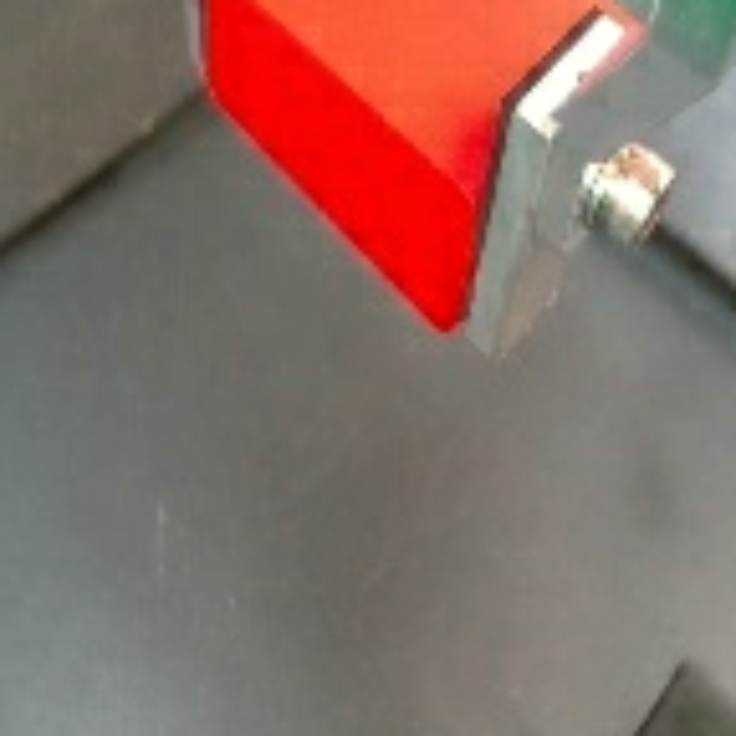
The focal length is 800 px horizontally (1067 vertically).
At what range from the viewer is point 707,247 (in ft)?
0.908

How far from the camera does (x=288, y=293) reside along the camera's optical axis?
261mm

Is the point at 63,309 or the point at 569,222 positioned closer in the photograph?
the point at 569,222

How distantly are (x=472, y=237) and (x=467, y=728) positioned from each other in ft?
0.381

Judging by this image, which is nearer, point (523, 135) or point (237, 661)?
point (523, 135)

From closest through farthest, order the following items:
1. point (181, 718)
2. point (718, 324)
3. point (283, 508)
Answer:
point (181, 718) → point (283, 508) → point (718, 324)

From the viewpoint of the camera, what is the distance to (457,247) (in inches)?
5.04

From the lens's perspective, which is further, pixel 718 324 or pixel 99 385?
pixel 718 324

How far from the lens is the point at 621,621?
0.225 meters

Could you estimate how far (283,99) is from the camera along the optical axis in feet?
0.481

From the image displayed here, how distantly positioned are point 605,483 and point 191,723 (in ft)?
0.426

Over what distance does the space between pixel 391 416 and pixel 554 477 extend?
0.050 metres

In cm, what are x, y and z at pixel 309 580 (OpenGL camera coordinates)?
(-1.6, -4.3, -21.8)

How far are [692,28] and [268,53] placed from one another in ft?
0.247

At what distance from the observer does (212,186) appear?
27.7cm

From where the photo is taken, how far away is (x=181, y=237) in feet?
0.871

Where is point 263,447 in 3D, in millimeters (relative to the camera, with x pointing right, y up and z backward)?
(-31, -17, -234)

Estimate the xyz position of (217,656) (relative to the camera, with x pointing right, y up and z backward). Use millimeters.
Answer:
(-39, -55, -205)

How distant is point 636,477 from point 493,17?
134 millimetres

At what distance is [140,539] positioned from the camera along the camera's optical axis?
0.709 ft

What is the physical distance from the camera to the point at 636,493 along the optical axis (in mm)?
244

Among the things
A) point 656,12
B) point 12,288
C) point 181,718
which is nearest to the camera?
point 656,12

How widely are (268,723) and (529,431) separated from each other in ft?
0.336
